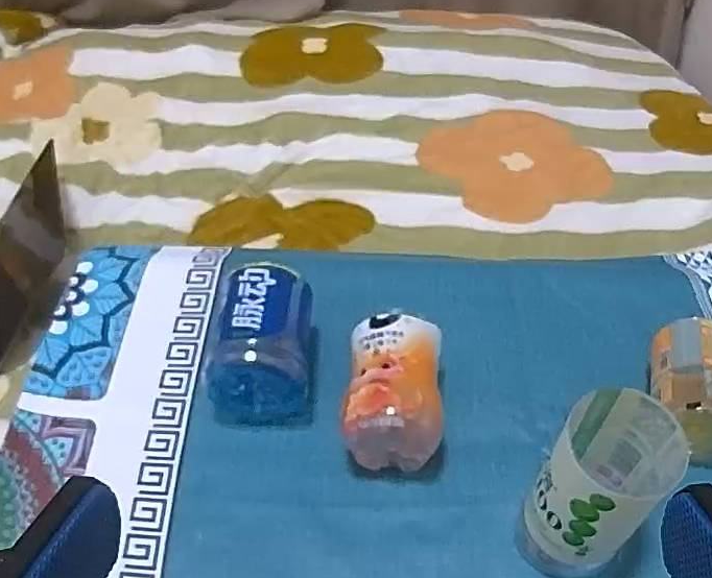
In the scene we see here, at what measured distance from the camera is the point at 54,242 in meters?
0.669

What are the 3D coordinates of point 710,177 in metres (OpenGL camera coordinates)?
(0.552, 0.177, -0.890)

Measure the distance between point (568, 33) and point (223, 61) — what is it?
29.45 inches

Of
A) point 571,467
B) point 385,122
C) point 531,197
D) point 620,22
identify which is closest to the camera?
point 571,467

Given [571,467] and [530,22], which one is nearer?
[571,467]

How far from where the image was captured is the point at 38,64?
1.151m

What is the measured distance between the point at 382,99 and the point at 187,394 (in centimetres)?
74.2

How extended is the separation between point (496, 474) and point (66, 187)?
0.777 m

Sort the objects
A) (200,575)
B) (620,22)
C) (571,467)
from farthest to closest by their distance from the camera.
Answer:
(620,22) > (200,575) > (571,467)

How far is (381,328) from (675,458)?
191 mm

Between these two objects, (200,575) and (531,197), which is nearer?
(200,575)

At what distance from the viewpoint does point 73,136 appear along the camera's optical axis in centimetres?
99.9

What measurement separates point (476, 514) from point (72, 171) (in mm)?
820

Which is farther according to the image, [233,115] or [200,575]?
[233,115]

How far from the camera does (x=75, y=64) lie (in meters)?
1.129

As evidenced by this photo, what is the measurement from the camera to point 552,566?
1.050 feet

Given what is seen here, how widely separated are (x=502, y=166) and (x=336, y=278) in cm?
50.7

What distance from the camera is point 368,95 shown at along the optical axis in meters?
1.046

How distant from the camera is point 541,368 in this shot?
437mm

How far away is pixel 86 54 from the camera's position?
1.145 m

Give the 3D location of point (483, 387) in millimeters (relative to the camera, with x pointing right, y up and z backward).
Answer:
(86, -66, -426)

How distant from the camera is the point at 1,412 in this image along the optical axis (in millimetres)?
626

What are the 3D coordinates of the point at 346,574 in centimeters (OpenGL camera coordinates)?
(-0.7, -15.9, -33.6)
